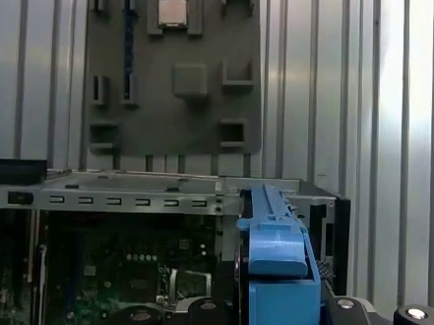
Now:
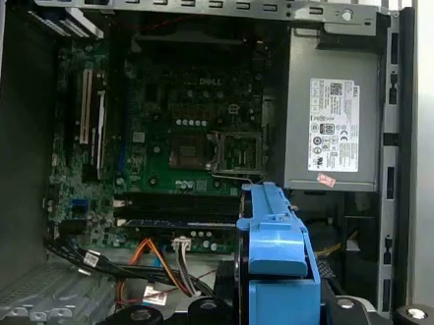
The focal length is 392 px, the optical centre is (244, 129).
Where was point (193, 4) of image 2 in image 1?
[119, 203]
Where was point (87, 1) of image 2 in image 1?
[10, 200]
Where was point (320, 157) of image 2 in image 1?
out of view
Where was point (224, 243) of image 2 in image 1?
out of view
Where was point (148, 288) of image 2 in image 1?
out of view
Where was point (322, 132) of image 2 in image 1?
hidden
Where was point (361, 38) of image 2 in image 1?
hidden
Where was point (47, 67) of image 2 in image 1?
out of view
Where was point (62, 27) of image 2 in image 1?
hidden
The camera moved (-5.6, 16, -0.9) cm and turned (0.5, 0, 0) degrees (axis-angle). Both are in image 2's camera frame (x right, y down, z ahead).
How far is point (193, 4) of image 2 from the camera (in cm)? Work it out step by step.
Same point in image 1: (119, 203)
Lens distortion: small
With the camera's turn undone = (119, 203) rotated by (-0.5, 0, 0) degrees = (119, 207)
Shift in y = 207 - 4 = 203 px
Pixels from centre = 207 - 129 = 78 px
Depth = (focal length · move down - pixels from centre · move ahead) / shift = (392 · 16 - 78 · (-0.9)) / 203 = (6272 - (-70.2)) / 203 = 6342.2 / 203 = 31.2 cm
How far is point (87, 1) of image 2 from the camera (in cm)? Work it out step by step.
Same point in image 1: (10, 200)
Lens distortion: small
With the camera's turn undone = (10, 200) rotated by (-0.5, 0, 0) degrees = (10, 204)
Shift in y = 204 - 1 = 203 px
Pixels from centre = 204 - 129 = 75 px
Depth = (focal length · move down - pixels from centre · move ahead) / shift = (392 · 16 - 75 · (-0.9)) / 203 = (6272 - (-67.5)) / 203 = 6339.5 / 203 = 31.2 cm
